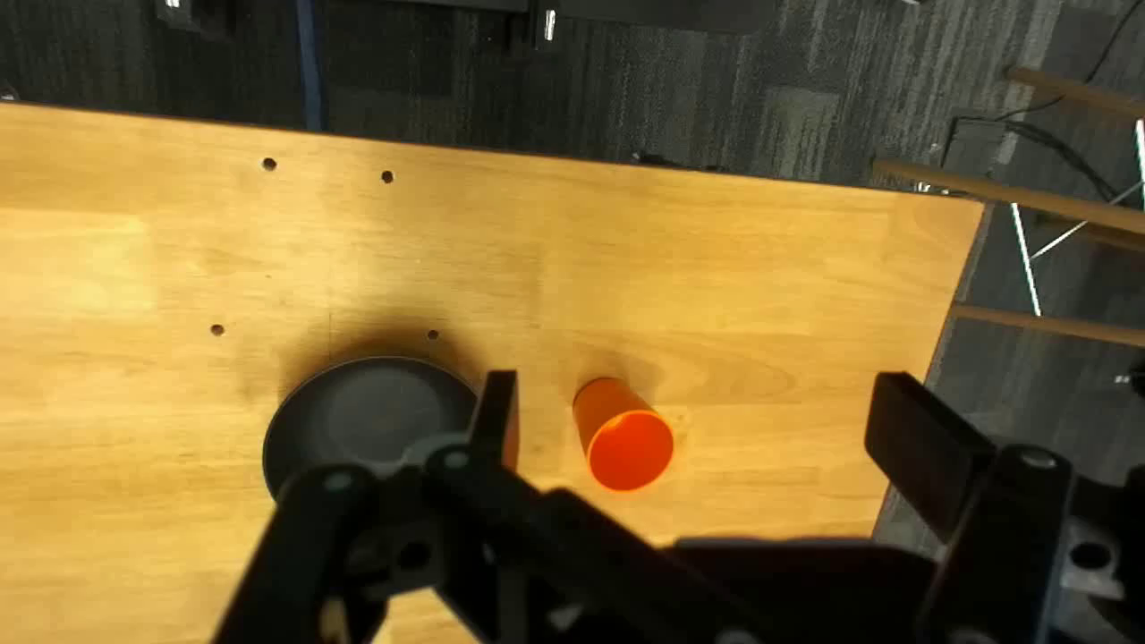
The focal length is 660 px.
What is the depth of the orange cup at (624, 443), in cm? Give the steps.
Real size: about 10.0 cm
Opposite edges: (576, 395), (657, 476)
Size in the image = sqrt((657 - 576)^2 + (476 - 395)^2) = 115 px
Distance = focal length * real size / size in the image = 660 * 10.0 / 115 = 57.4 cm
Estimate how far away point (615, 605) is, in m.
0.08
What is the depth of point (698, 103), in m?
1.35
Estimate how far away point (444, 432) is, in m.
0.58
